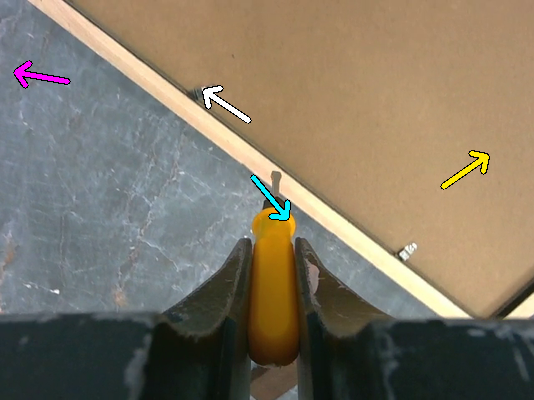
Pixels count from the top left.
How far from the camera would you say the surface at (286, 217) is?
15.9 cm.

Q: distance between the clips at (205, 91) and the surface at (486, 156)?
20.9 cm.

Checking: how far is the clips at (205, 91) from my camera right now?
25.4 cm.

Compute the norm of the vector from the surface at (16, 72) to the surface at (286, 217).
24.5 cm.

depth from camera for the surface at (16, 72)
27.0 cm.

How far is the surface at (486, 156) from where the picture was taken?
25.8 cm.

